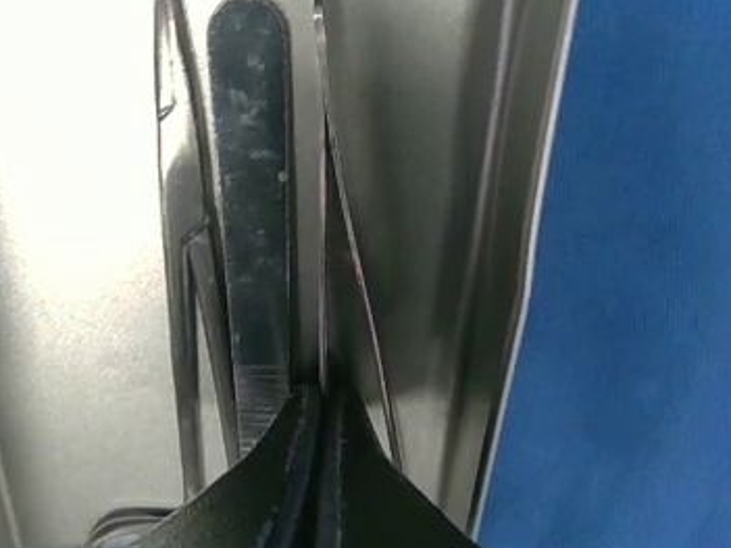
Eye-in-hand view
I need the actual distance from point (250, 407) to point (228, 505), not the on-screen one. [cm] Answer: about 5.7 cm
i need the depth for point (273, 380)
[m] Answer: about 0.142 m
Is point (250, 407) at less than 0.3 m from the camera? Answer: yes
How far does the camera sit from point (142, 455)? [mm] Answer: about 154 mm
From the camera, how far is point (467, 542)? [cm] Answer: about 7.8 cm
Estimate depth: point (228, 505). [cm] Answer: about 8.9 cm
